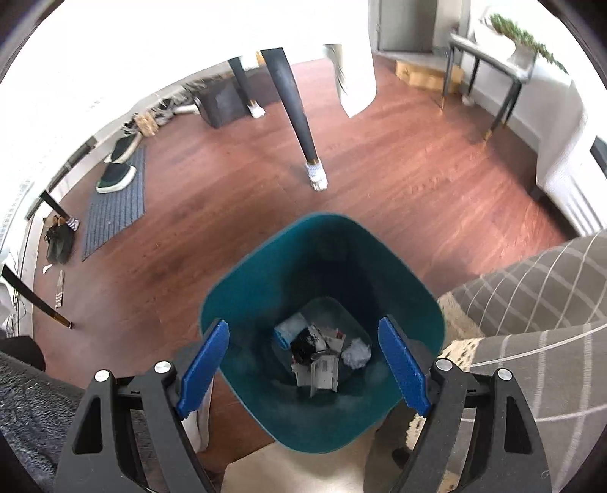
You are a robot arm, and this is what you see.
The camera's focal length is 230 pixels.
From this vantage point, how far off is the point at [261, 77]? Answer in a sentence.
As far as I can tell, the point at [261, 77] is 29.7 in from the camera.
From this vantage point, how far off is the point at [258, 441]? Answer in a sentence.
As far as I can tell, the point at [258, 441] is 15.2 in from the camera.
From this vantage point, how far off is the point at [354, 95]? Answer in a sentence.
As far as I can tell, the point at [354, 95] is 12.9 in from the camera.
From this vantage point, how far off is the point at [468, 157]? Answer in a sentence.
As far as I can tell, the point at [468, 157] is 27.3 in from the camera.
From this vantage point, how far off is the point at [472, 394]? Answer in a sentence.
As far as I can tell, the point at [472, 394] is 2.1 in from the camera.
